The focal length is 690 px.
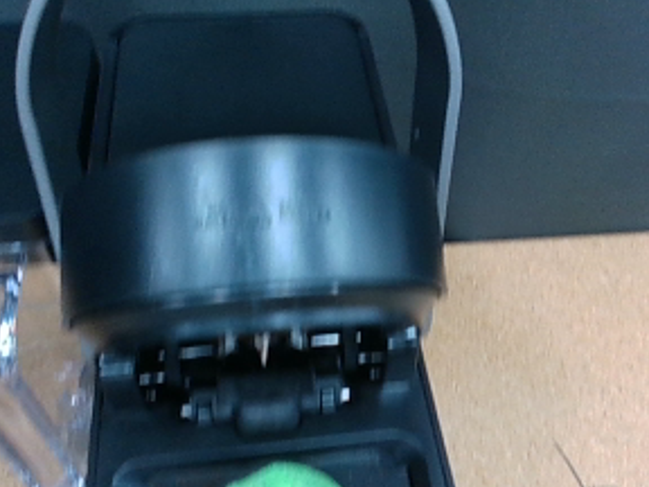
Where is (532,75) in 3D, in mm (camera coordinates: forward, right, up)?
(472, 142, 114)

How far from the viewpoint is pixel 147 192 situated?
0.516ft

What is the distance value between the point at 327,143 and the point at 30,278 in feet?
0.541

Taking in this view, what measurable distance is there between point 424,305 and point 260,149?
6.0 centimetres

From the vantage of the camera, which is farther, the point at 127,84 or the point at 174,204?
the point at 127,84

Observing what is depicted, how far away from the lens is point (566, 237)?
650 mm

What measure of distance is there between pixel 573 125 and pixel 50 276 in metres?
0.388

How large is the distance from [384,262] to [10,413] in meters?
0.188

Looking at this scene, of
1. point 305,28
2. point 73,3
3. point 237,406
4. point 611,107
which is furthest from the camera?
point 611,107

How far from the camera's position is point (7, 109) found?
281mm

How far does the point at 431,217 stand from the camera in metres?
0.179

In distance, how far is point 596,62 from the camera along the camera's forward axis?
0.459 meters

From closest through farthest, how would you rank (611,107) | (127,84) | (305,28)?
(127,84) → (305,28) → (611,107)

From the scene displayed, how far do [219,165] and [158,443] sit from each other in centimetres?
11.9

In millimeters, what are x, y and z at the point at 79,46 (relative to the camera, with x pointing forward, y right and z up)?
(309, -108, 87)

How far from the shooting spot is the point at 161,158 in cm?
15.7

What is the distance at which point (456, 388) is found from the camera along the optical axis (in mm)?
548

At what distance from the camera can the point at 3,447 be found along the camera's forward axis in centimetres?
29.7

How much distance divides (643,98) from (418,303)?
0.392 metres

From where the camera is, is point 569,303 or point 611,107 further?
point 569,303

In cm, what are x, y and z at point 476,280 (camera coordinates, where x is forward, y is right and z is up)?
(61.5, 13.6, -3.3)

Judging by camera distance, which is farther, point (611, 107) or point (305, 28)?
point (611, 107)

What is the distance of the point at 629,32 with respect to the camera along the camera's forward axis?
1.440 ft
